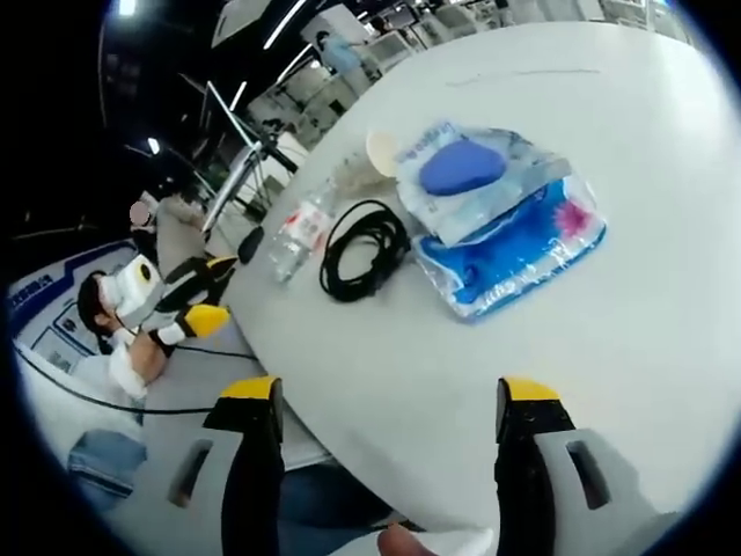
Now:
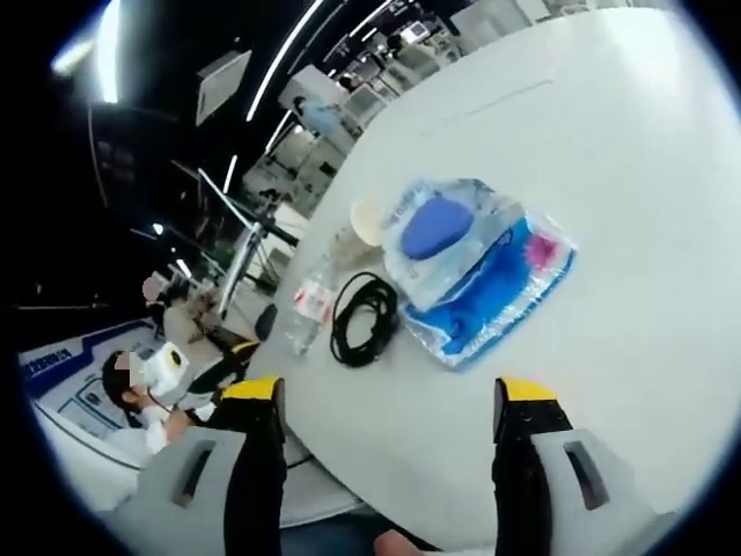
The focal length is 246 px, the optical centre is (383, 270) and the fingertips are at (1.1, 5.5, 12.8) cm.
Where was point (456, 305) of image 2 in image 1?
[475, 250]
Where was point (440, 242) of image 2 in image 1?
[465, 183]
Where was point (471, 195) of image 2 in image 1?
[505, 145]
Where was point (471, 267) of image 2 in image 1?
[502, 212]
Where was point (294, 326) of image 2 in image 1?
[281, 248]
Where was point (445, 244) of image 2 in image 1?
[471, 186]
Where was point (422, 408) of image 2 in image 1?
[419, 358]
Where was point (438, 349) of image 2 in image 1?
[449, 293]
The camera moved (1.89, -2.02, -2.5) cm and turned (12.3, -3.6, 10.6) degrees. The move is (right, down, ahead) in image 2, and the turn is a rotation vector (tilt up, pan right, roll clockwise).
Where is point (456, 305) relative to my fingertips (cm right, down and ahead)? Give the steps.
Same point in image 1: (475, 250)
Lens distortion: small
With the camera's turn undone = (475, 250) rotated by (-12.3, 3.6, -10.6) degrees = (492, 284)
Parallax in x = 492 - 456 = 36 px
Pixels from centre = 492 - 383 = 109 px
Depth = (focal length * move right - pixels from centre * move ahead) / parallax = (246 * 1.89 - 109 * (-2.5)) / 36 = (464.94 - (-272.5)) / 36 = 737.44 / 36 = 20.5 cm
Right of the camera ≈ 6.4 cm
Down from the camera ≈ 3.0 cm
Offset = (right, down, depth) - fingertips = (6.4, 3.0, 20.5) - (1.1, 5.5, 12.8) = (5.3, -2.5, 7.7) cm
Is that point where the fingertips would close? no
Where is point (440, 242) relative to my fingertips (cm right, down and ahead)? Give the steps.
Same point in image 1: (465, 183)
Lens distortion: too large to triangulate
Depth ≈ 21.1 cm
Right of the camera = (x - centre x) * depth / focal length = (440 - 383) * 21.1 / 246 = 4.9 cm
Down from the camera = (y - centre y) * depth / focal length = (242 - 270) * 21.1 / 246 = -2.4 cm
Offset = (right, down, depth) - fingertips = (4.9, -2.4, 21.1) - (1.1, 5.5, 12.8) = (3.8, -7.9, 8.3) cm
Is that point where the fingertips would close? no
